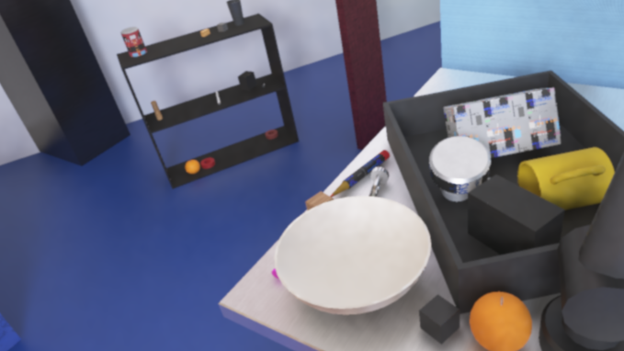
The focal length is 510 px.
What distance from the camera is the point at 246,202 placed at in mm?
2318

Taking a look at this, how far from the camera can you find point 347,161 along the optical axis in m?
2.442

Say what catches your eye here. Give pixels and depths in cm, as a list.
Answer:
- can (459,164): 70.3 cm
- block (512,217): 58.9 cm
- box (507,121): 75.3 cm
- marker (361,172): 81.7 cm

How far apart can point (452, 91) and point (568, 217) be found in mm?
295

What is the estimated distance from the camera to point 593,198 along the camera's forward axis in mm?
646

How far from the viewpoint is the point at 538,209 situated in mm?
591

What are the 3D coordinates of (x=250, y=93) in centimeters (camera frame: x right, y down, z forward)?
(-29.5, -39.8, 248.6)

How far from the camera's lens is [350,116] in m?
2.790

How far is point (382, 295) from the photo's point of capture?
24.37 inches

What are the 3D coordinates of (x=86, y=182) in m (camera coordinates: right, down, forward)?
(-1.154, 0.035, 2.705)

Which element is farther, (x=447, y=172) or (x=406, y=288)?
(x=447, y=172)

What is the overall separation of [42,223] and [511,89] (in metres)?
2.296

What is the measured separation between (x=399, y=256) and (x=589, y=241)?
0.873 ft

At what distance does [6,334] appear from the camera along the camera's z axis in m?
1.845

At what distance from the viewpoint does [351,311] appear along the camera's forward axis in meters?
0.559

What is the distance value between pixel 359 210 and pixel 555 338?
298 millimetres
